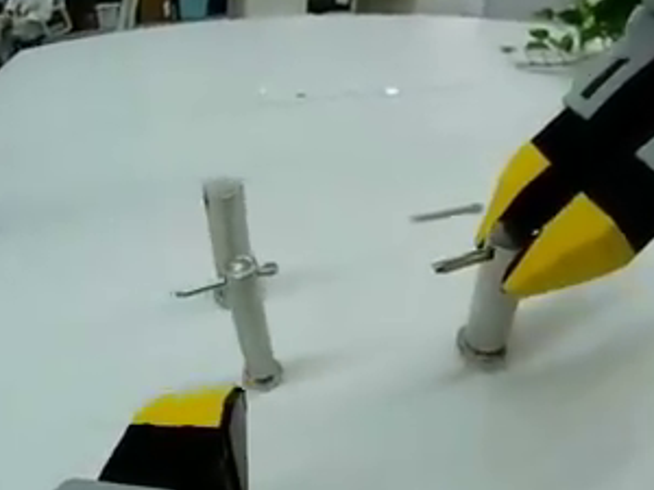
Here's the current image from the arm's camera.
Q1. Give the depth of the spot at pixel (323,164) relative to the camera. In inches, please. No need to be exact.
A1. about 15 in

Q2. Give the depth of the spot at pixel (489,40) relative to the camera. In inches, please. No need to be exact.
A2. about 36 in

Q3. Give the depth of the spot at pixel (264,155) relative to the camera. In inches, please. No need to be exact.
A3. about 15 in

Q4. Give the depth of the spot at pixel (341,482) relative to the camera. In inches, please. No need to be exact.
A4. about 6 in

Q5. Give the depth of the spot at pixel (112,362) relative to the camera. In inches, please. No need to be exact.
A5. about 8 in

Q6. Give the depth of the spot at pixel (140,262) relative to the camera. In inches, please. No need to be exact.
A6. about 10 in

